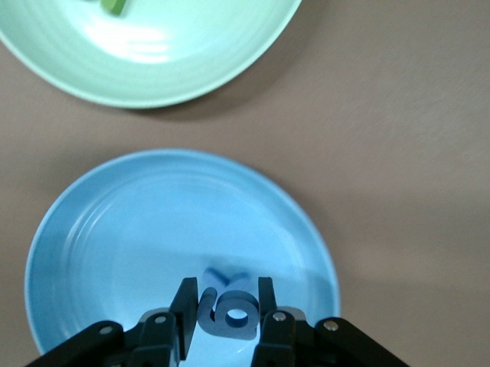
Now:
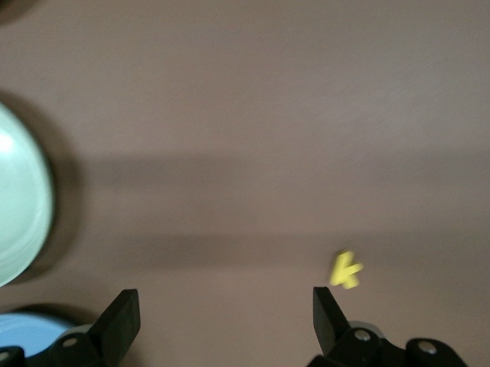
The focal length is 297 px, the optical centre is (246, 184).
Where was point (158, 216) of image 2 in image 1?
[411, 61]
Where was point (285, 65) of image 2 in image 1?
out of view
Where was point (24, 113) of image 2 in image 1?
out of view
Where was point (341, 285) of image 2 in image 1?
out of view
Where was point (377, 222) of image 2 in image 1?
out of view
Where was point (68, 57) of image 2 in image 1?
out of view
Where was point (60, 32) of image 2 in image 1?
out of view
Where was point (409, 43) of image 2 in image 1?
out of view
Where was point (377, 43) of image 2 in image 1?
out of view
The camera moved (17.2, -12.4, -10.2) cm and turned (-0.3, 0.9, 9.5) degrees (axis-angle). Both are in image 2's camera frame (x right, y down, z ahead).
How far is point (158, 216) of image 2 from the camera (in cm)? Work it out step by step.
Match in image 1: (411, 61)
Lens distortion: small
Without the rotation = (411, 61) rotated by (0.3, -0.9, -9.5) degrees = (383, 35)
Parallax in x = 383 - 158 = 225 px
Pixels from centre = 383 - 246 = 137 px
Depth = (focal length × move right - pixels from centre × move ahead) / parallax = (297 × 17.2 - 137 × (-10.2)) / 225 = (5108.4 - (-1397.4)) / 225 = 6505.8 / 225 = 28.9 cm
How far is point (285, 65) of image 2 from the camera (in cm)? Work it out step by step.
Match in image 1: out of view, so can't triangulate
Estimated depth ≈ 26.2 cm
